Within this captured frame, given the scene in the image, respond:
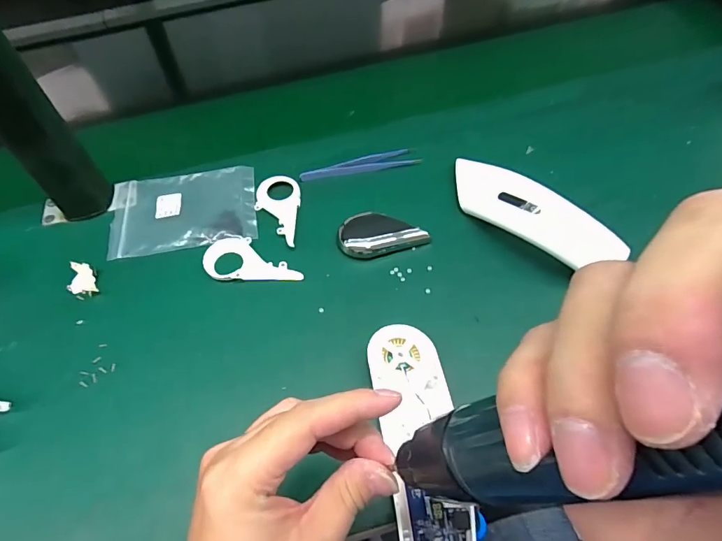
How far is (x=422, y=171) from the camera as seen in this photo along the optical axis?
0.45 m

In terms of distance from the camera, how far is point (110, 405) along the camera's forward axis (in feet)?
1.04

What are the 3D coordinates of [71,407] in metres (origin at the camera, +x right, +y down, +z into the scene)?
(-0.234, 0.110, 0.319)

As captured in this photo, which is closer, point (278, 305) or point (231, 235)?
point (278, 305)

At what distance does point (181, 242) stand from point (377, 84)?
32.9cm

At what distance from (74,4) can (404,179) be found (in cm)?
114.4

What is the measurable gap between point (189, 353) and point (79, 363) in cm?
9.4

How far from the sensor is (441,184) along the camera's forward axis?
44.0cm

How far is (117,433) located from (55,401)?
0.07 m

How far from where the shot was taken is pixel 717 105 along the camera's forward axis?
0.50 metres

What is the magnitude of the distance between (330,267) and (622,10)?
695 mm

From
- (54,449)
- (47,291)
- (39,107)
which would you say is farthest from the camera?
(47,291)

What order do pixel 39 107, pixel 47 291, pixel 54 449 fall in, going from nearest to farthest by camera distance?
pixel 54 449 < pixel 39 107 < pixel 47 291

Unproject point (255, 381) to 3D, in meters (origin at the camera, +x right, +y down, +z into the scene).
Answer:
(-0.085, 0.088, 0.330)

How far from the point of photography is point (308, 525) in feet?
0.61

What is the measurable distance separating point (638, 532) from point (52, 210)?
0.53 meters

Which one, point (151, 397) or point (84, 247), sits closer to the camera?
point (151, 397)

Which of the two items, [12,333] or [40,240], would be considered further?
[40,240]

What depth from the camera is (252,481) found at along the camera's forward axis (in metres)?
0.17

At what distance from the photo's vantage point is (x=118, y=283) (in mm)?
382

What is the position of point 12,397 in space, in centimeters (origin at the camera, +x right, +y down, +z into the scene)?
(-28.5, 10.3, 31.9)

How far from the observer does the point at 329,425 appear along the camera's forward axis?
18.6cm

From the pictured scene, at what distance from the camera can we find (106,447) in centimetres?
30.2
